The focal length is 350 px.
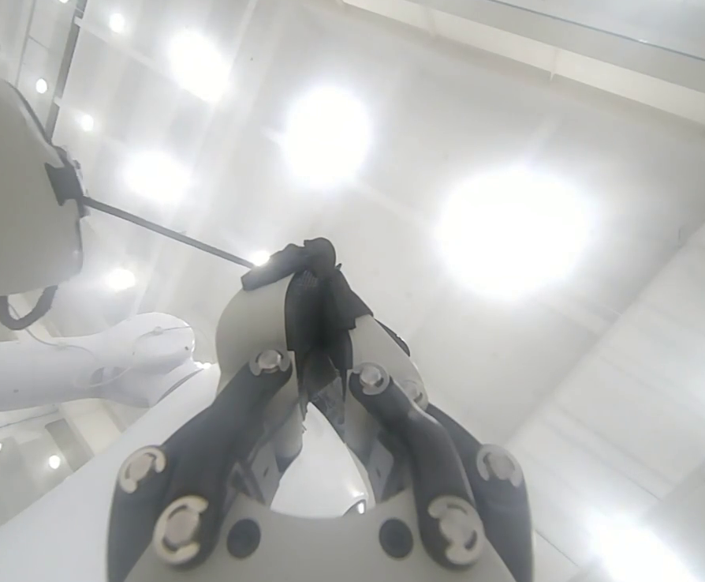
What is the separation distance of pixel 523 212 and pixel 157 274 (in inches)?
198.76

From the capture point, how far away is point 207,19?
174.25 inches

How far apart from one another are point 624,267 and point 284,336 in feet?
18.27

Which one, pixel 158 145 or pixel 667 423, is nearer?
pixel 667 423

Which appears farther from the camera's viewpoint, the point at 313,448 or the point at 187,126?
the point at 187,126

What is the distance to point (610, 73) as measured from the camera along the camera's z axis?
3810 millimetres

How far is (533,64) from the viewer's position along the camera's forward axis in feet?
13.53

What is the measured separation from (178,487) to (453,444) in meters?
0.06

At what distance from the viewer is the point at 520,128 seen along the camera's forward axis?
4365 mm

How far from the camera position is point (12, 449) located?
4624 mm

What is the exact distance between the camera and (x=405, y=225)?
4.73 metres

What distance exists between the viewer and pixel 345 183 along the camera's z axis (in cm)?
468.8

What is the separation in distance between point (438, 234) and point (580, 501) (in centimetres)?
362.6

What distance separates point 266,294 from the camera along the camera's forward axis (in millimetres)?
108

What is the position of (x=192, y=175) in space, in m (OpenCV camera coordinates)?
(-2.288, -1.633, 4.787)

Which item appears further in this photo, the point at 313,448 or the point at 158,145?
the point at 158,145

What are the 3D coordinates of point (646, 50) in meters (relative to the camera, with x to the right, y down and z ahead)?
(2.842, -2.346, 3.623)

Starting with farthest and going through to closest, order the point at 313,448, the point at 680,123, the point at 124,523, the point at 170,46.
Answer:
the point at 170,46 > the point at 680,123 > the point at 313,448 > the point at 124,523

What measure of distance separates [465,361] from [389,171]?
9.375 feet

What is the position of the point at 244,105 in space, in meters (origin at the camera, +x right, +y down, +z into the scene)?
(-1.469, -2.499, 4.599)

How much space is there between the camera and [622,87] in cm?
388.7

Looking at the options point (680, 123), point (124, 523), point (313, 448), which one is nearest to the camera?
point (124, 523)

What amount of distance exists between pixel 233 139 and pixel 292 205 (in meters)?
1.20
